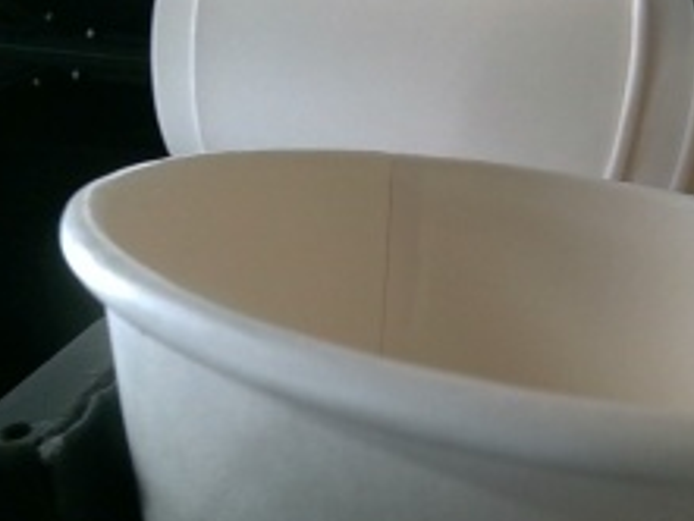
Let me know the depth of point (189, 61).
I'd say 0.16 m.
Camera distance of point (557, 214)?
Somewhere near 0.12 m.
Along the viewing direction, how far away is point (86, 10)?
Its depth is about 1.53 m.
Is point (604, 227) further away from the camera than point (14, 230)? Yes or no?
no
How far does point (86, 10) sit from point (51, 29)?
Roughly 0.09 m.
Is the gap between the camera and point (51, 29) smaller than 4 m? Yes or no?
yes
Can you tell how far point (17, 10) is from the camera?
Depth: 1.52 m.
